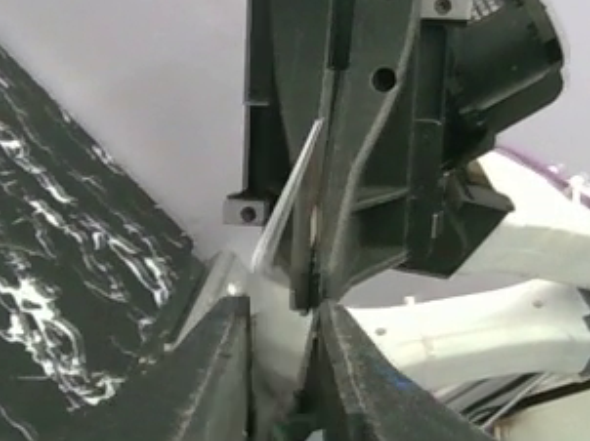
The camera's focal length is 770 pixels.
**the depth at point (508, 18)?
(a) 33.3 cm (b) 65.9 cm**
(a)

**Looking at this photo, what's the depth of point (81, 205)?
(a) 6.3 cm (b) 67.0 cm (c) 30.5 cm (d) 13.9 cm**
(b)

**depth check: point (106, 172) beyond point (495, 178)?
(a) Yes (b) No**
(a)

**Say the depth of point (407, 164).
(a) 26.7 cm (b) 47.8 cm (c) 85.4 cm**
(a)

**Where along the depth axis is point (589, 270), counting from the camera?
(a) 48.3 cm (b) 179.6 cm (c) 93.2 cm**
(a)

